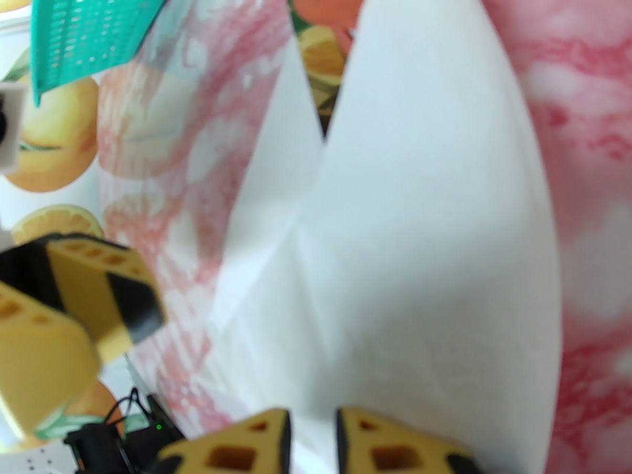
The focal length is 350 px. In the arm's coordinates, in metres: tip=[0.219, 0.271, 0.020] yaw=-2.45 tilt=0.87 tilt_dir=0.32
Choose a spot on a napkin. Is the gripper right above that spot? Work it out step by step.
Napkin: pixel (419, 262)
Going straight down, the gripper lands at: (358, 405)
Gap right in the image ≈ 0.018 m
Gap up in the image ≈ 0.048 m
Image right, in the arm's axes = (cos(yaw), sin(yaw)) = (cos(-2.45), sin(-2.45)) = (-0.770, -0.638)
Image up, in the arm's axes = (-sin(yaw), cos(yaw)) = (0.638, -0.770)
Move = gap right × image right + gap up × image up = 0.018 × (-0.770, -0.638) + 0.048 × (0.638, -0.770) = (0.017, -0.048) m
Goal = tip + move = (0.219, 0.271) + (0.017, -0.048) = (0.236, 0.223) m
Distance to move = √(0.017² + (-0.048)²) = 0.051 m
Lined up (within 0.02 m)? 0.051 ≥ 0.02, so no
